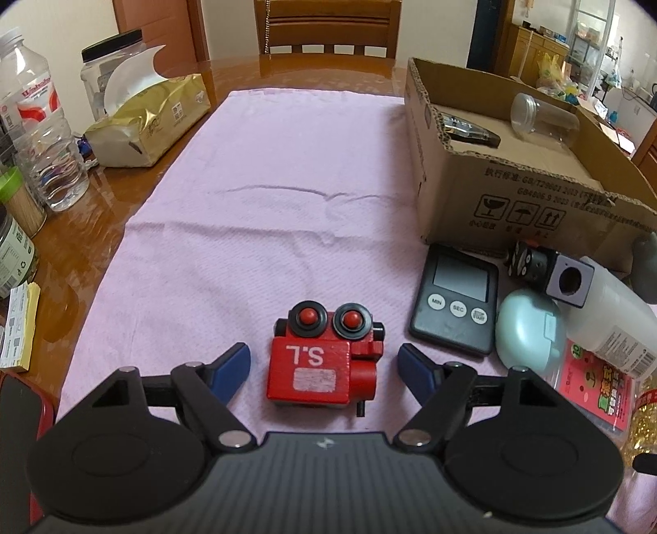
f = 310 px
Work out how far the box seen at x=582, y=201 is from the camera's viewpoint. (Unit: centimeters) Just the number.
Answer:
14.2
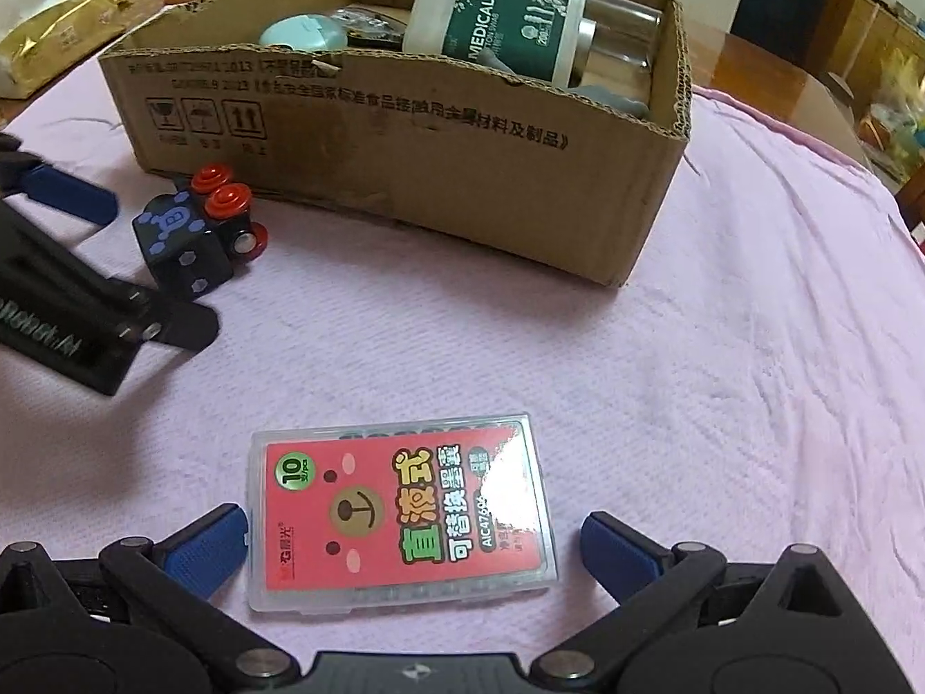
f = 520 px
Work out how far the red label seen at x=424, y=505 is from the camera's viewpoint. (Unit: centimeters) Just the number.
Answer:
14.5
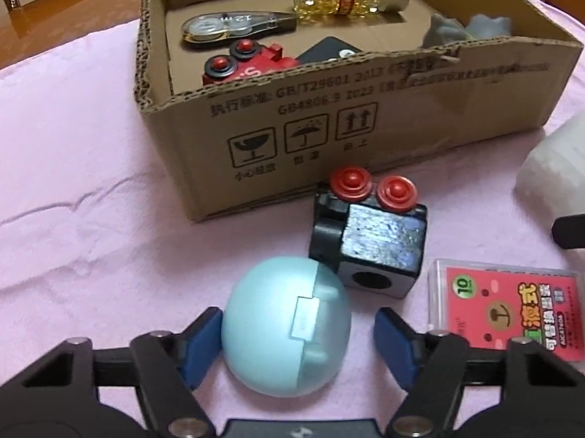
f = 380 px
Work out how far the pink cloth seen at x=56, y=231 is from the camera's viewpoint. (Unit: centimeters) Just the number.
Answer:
18.6
